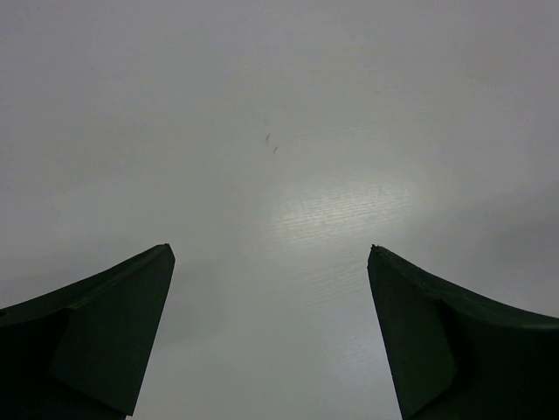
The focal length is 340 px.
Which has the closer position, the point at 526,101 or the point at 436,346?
the point at 436,346

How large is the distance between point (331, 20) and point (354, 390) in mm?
479

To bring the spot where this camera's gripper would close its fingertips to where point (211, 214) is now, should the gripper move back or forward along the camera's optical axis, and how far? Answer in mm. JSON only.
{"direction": "forward", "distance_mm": 258}

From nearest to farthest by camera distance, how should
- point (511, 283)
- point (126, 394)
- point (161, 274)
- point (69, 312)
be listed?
point (69, 312), point (126, 394), point (161, 274), point (511, 283)

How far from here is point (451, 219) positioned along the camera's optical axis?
46.2 cm

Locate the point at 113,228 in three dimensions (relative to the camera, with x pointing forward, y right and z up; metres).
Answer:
(0.386, -0.192, -0.021)

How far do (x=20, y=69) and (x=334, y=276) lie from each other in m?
0.44

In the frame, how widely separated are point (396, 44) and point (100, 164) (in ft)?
1.36

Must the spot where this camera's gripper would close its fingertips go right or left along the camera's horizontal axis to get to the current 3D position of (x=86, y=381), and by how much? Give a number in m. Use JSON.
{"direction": "left", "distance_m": 0.043}

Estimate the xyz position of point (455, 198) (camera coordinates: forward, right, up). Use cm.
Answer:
(46.5, 23.6, 1.7)

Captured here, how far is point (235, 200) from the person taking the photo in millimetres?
413

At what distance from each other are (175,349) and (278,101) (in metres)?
0.32

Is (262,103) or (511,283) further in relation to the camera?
(511,283)

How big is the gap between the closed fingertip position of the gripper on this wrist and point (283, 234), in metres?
0.27

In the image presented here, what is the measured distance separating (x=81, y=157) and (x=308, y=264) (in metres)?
0.29

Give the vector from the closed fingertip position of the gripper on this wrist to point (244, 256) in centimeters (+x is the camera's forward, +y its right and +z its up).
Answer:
(26.0, -3.8, -3.7)

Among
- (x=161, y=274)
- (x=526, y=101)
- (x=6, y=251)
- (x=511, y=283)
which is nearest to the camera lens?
(x=161, y=274)

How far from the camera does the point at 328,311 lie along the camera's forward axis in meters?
0.42

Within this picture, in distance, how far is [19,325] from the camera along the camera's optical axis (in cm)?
6.5

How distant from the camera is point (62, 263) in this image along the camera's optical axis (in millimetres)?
374

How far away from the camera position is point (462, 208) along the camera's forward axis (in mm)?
466

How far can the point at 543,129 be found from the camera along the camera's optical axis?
50.1 centimetres

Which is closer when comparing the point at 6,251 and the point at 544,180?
the point at 6,251

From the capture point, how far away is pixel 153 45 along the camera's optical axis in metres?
0.41

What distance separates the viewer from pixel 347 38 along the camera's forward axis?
459 mm

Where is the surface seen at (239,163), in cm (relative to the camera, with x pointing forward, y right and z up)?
(41.8, -5.3, 5.7)

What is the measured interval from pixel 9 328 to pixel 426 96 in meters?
0.51
